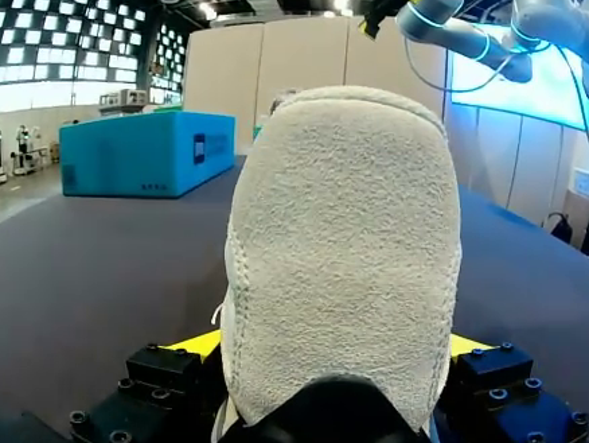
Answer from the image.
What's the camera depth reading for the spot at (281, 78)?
2.262 m
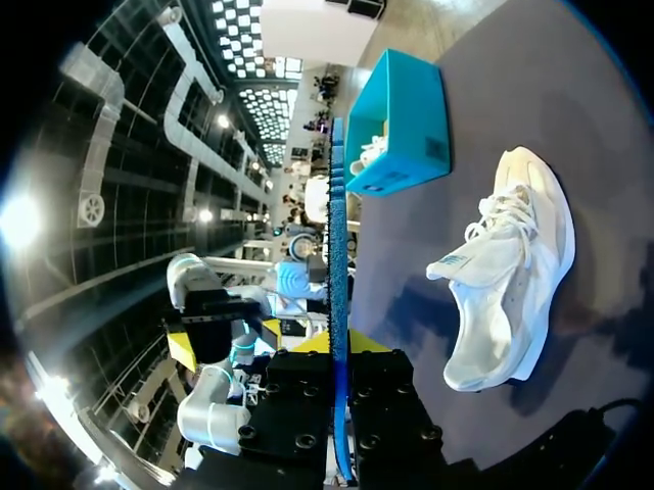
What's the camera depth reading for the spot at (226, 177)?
6.659 m
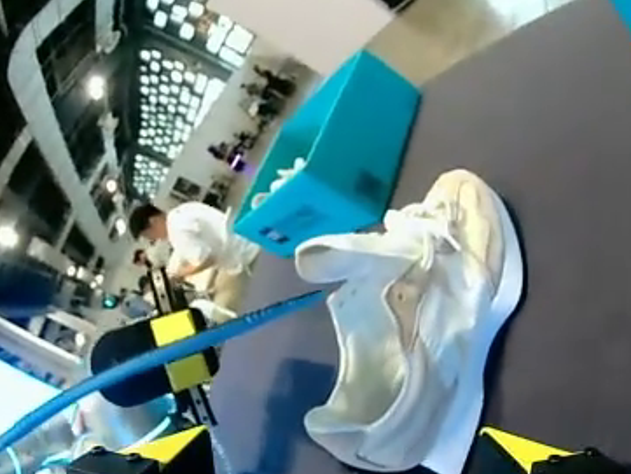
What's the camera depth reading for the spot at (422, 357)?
0.222 m
